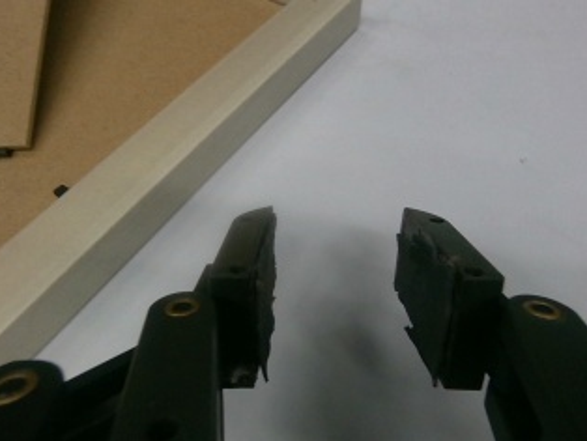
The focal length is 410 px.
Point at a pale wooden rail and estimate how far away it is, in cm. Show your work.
Pixel: (135, 197)
Endpoints: (88, 174), (145, 241)
Span in the image = sqrt((145 - 88)^2 + (241 - 174)^2) = 88 px
True span ≈ 2.9 cm
Distance from the camera = focal length * true span / span in the image = 410 * 2.9 / 88 = 13.5 cm
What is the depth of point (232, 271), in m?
0.074
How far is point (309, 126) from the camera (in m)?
0.167
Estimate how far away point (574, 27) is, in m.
0.198
